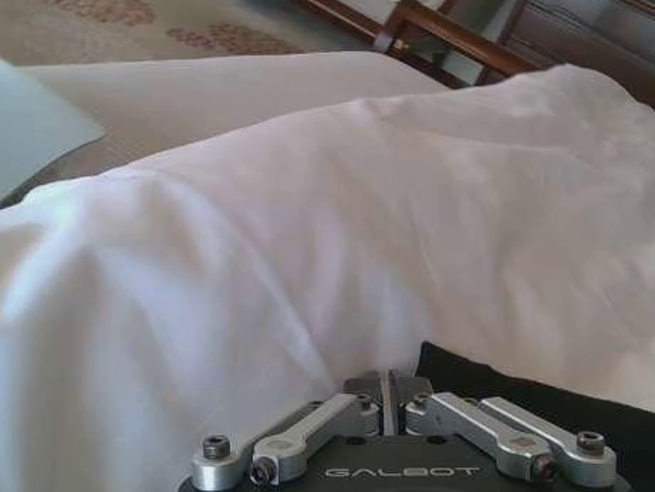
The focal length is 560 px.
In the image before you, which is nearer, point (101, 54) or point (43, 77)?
point (43, 77)

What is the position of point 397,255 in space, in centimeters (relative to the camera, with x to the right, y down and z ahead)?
(3.2, 0.4, 25.7)

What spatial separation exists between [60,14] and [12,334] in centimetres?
225.3

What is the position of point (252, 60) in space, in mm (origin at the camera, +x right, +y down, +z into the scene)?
(-138, -342, 1051)

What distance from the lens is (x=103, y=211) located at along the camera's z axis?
188mm

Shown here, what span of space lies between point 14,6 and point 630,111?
6.408 feet

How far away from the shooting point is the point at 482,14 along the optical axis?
2892 mm

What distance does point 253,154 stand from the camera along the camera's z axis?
0.251 meters

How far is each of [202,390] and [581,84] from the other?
112.7 centimetres

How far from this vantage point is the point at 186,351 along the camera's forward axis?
17.3cm

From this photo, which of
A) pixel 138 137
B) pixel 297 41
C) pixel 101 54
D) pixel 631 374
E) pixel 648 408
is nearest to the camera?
pixel 648 408

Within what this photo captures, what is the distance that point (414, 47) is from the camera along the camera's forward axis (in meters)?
2.852

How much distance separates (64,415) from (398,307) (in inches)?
5.41

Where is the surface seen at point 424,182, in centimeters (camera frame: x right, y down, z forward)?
(5.5, -3.6, 31.7)

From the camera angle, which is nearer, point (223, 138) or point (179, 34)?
point (223, 138)

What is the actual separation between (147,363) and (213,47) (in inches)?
96.15

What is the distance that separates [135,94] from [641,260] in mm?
621

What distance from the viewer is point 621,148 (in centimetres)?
76.1

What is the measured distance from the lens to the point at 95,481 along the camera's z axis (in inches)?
5.67

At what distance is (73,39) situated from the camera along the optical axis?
6.308ft

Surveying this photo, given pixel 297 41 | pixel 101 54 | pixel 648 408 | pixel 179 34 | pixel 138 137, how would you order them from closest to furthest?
pixel 648 408 → pixel 138 137 → pixel 101 54 → pixel 179 34 → pixel 297 41

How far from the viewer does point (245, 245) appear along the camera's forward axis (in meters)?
0.204

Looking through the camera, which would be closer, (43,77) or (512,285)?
(512,285)
